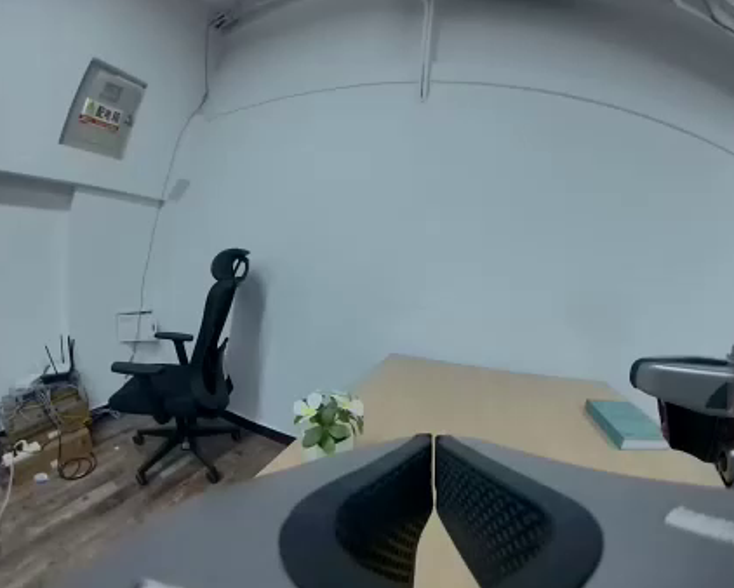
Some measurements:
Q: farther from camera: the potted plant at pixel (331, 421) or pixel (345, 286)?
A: From the camera's viewpoint, the farther of the potted plant at pixel (331, 421) and pixel (345, 286) is pixel (345, 286).
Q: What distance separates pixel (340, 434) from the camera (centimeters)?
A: From the viewpoint of this photo, pixel (340, 434) is 38.0 cm away.
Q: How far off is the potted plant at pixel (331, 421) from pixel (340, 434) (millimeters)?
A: Taking depth into account, pixel (340, 434) and the potted plant at pixel (331, 421) are 23 mm apart.
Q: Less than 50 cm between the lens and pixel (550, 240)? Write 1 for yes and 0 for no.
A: 0
